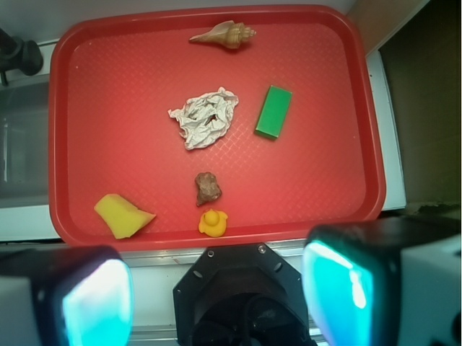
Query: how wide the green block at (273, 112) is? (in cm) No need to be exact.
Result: About 3 centimeters
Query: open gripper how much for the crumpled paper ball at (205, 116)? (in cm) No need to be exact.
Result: About 9 centimeters
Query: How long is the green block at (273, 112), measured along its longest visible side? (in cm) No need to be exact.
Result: About 7 centimeters
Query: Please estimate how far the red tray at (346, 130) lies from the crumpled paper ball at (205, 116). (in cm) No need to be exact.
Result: About 20 centimeters
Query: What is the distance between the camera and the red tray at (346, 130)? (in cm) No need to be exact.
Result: About 34 centimeters
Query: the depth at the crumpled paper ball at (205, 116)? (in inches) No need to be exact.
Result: About 13 inches
